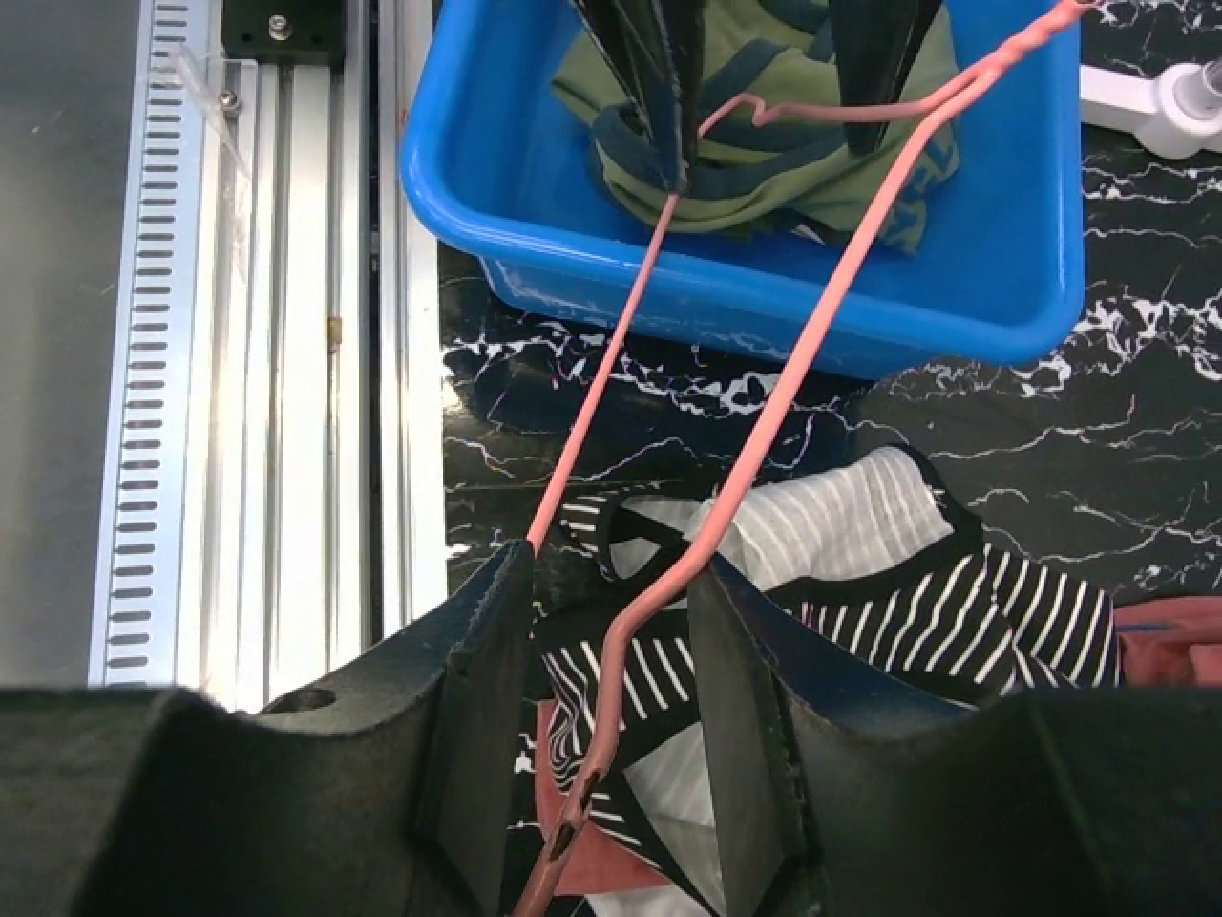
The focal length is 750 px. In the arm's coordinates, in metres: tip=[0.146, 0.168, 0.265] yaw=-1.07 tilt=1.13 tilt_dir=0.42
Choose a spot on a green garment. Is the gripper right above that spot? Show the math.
Green garment: at (787, 172)
Going straight down, the gripper lands at: (557, 611)
Offset right in the picture ≈ 0.119 m
Offset up in the picture ≈ 0.226 m
Picture right, in the arm's axes = (cos(yaw), sin(yaw)) = (cos(-1.07), sin(-1.07)) = (0.480, -0.877)
Picture up, in the arm's axes = (-sin(yaw), cos(yaw)) = (0.877, 0.480)
Move = offset right × picture right + offset up × picture up = 0.119 × (0.480, -0.877) + 0.226 × (0.877, 0.480) = (0.255, 0.004) m
Goal = tip + move = (0.146, 0.168) + (0.255, 0.004) = (0.401, 0.172) m
Distance to move = √(0.255² + 0.004²) = 0.255 m
Lined up (within 0.02 m)? 0.255 ≥ 0.02, so no
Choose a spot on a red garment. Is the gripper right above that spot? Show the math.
Red garment: at (1169, 635)
Going straight down, the gripper lands at: (557, 611)
Offset right in the picture ≈ 0.292 m
Offset up in the picture ≈ -0.010 m
Picture right, in the arm's axes = (cos(yaw), sin(yaw)) = (cos(-1.07), sin(-1.07)) = (0.480, -0.877)
Picture up, in the arm's axes = (-sin(yaw), cos(yaw)) = (0.877, 0.480)
Move = offset right × picture right + offset up × picture up = 0.292 × (0.480, -0.877) + (-0.010) × (0.877, 0.480) = (0.131, -0.261) m
Goal = tip + move = (0.146, 0.168) + (0.131, -0.261) = (0.277, -0.093) m
Distance to move = √(0.131² + (-0.261)²) = 0.292 m
Lined up (within 0.02 m)? 0.292 ≥ 0.02, so no
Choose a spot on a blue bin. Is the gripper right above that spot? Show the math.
Blue bin: at (493, 167)
Going straight down, the gripper lands at: (557, 611)
Offset right in the picture ≈ -0.032 m
Offset up in the picture ≈ 0.232 m
Picture right, in the arm's axes = (cos(yaw), sin(yaw)) = (cos(-1.07), sin(-1.07)) = (0.480, -0.877)
Picture up, in the arm's axes = (-sin(yaw), cos(yaw)) = (0.877, 0.480)
Move = offset right × picture right + offset up × picture up = -0.032 × (0.480, -0.877) + 0.232 × (0.877, 0.480) = (0.188, 0.139) m
Goal = tip + move = (0.146, 0.168) + (0.188, 0.139) = (0.334, 0.307) m
Distance to move = √(0.188² + 0.139²) = 0.234 m
Lined up (within 0.02 m)? 0.234 ≥ 0.02, so no
